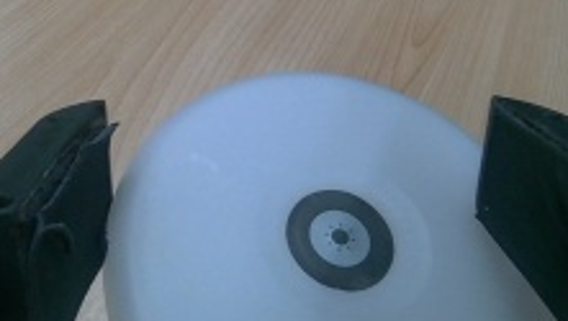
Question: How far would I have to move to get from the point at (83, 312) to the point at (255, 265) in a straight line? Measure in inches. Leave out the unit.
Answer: 5.1

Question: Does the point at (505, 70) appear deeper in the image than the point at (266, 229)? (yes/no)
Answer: yes

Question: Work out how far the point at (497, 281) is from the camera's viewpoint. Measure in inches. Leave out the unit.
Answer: 3.4

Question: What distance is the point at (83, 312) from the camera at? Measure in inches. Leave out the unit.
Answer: 7.9

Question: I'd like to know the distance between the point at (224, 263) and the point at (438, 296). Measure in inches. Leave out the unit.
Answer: 1.3

